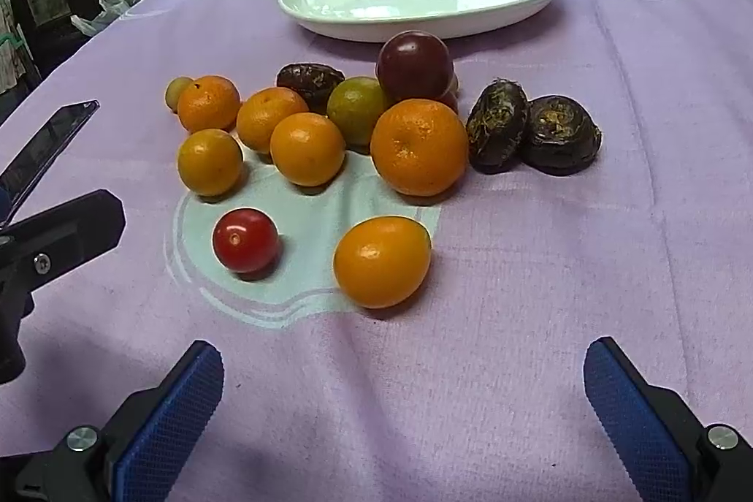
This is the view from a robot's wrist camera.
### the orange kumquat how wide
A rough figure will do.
It measures about 4 centimetres.

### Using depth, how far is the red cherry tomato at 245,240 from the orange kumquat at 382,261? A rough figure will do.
About 6 centimetres apart.

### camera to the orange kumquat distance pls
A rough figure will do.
The camera is 16 centimetres from the orange kumquat.

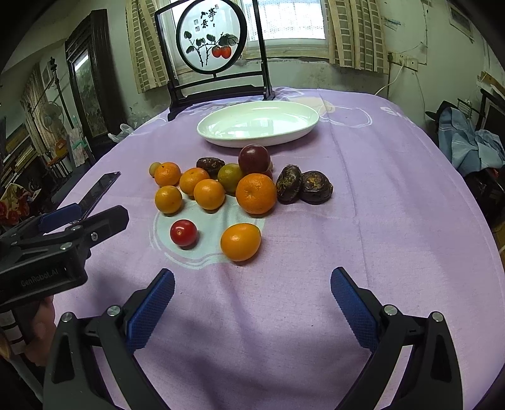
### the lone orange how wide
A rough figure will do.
It measures about 4 centimetres.

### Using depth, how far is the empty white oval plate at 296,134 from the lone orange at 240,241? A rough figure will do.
About 22 centimetres apart.

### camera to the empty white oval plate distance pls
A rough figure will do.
The camera is 30 centimetres from the empty white oval plate.

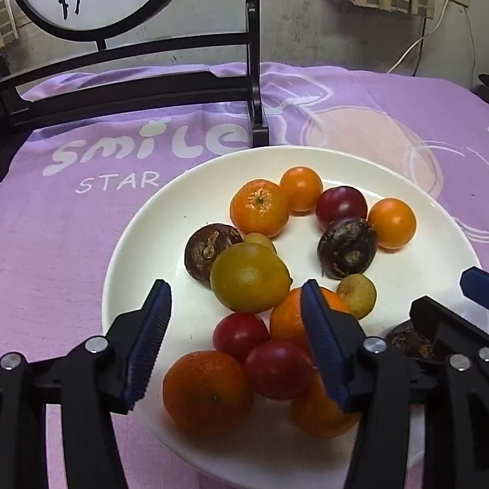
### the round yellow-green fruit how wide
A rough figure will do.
It measures about 4 centimetres.

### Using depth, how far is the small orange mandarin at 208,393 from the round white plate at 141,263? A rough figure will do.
About 10 centimetres apart.

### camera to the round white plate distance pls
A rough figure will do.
The camera is 19 centimetres from the round white plate.

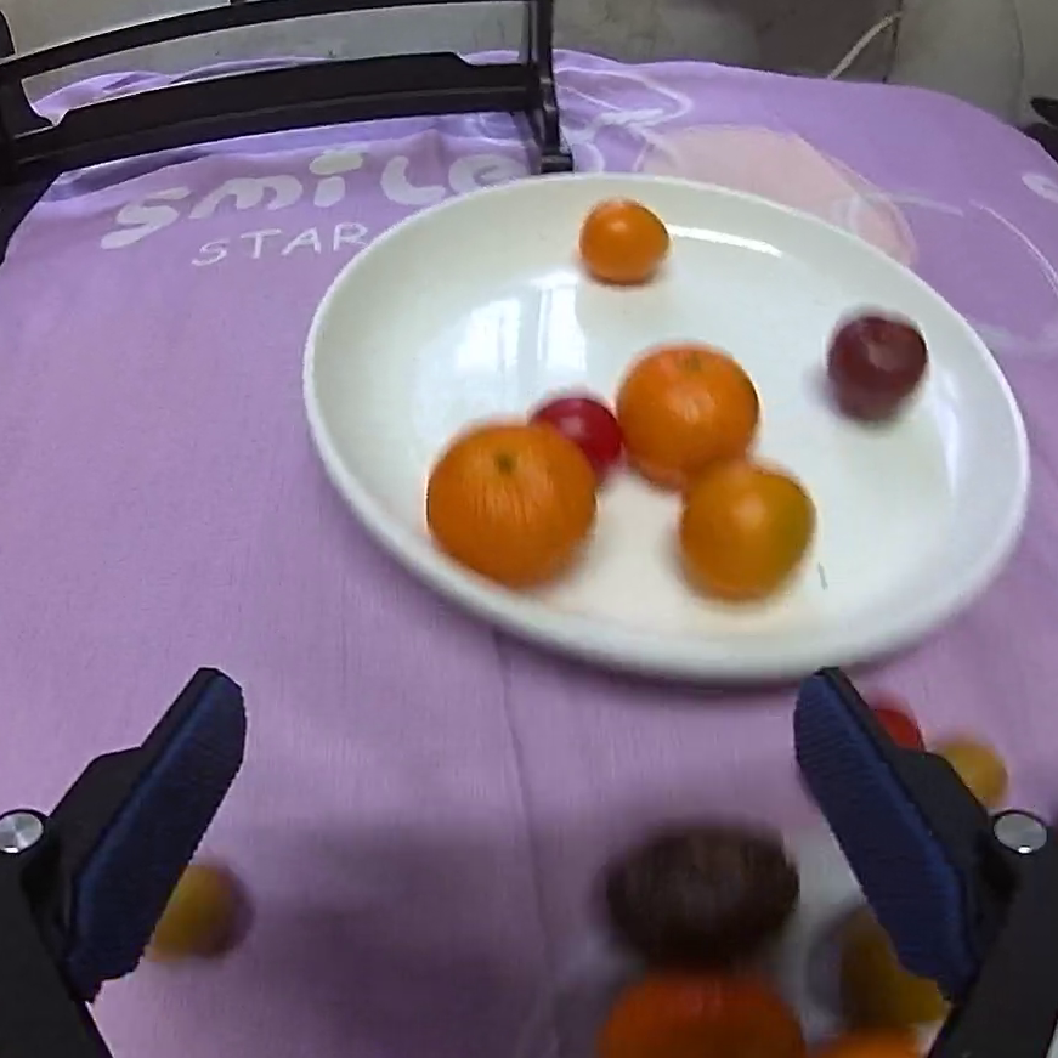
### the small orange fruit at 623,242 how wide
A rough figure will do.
It measures about 4 centimetres.

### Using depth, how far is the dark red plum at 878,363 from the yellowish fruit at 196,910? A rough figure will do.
About 26 centimetres apart.

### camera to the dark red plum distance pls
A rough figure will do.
The camera is 24 centimetres from the dark red plum.

